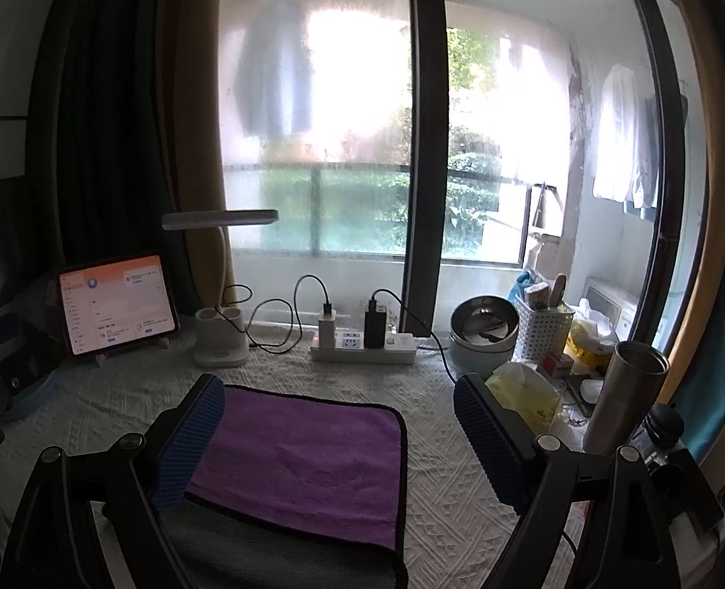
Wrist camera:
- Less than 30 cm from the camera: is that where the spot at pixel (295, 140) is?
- No.
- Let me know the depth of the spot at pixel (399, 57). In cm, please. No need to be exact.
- 56 cm.
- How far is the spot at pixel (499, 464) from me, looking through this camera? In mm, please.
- 75 mm.
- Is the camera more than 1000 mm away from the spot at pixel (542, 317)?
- No.
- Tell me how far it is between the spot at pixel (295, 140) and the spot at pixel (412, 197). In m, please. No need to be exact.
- 0.29 m.
